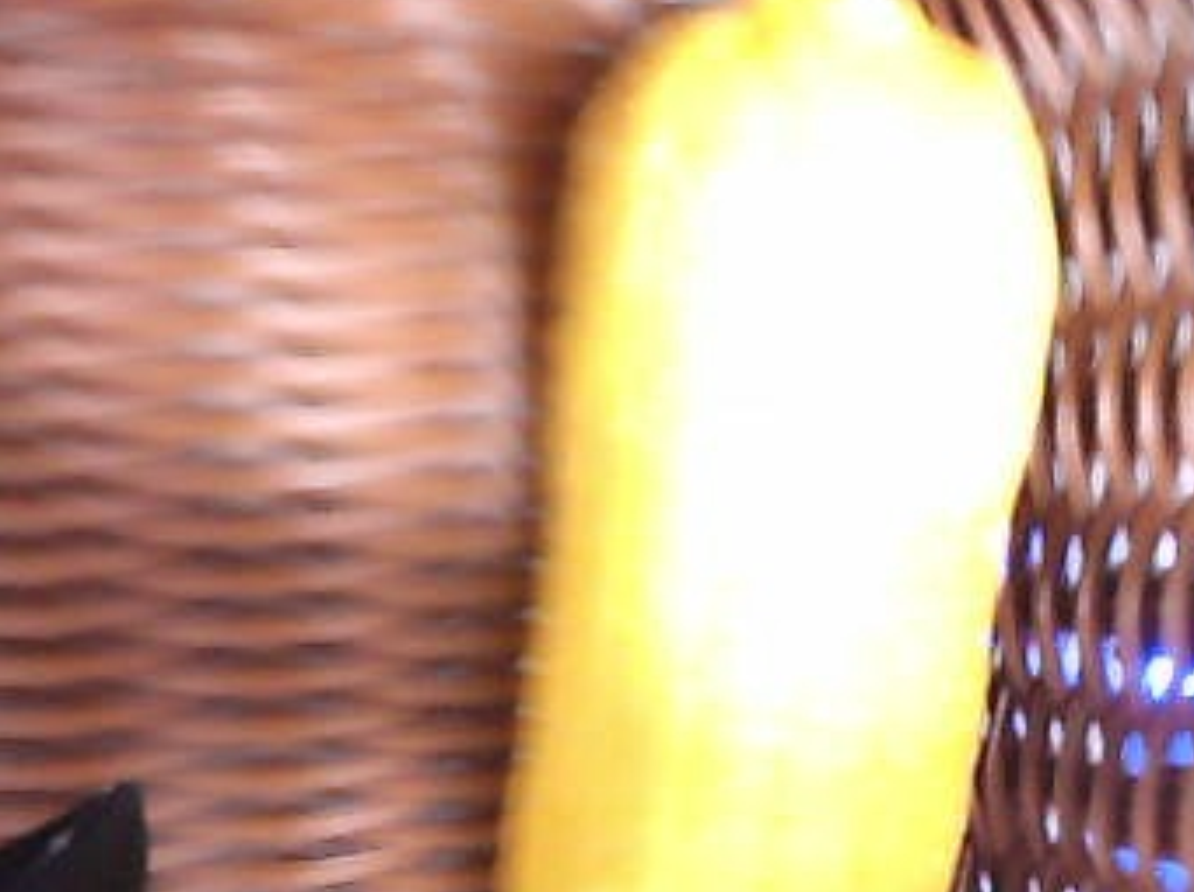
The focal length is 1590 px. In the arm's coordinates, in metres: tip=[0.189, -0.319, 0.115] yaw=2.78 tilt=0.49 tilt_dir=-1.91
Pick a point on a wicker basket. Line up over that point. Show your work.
Wicker basket: pixel (75, 68)
Going straight down, the gripper lands at: (694, 800)
Error right in the picture ~ -0.074 m
Error up in the picture ~ 0.088 m
Picture right, in the arm's axes = (cos(yaw), sin(yaw)) = (cos(2.78), sin(2.78)) = (-0.935, 0.354)
Picture up, in the arm's axes = (-sin(yaw), cos(yaw)) = (-0.354, -0.935)
Move = error right * picture right + error up * picture up = -0.074 * (-0.935, 0.354) + 0.088 * (-0.354, -0.935) = (0.038, -0.108) m
Goal = tip + move = (0.189, -0.319) + (0.038, -0.108) = (0.227, -0.427) m
Length of the move = sqrt(0.038**2 + (-0.108)**2) = 0.114 m
Lined up already (within 0.02 m)? 0.114 >= 0.02, so no
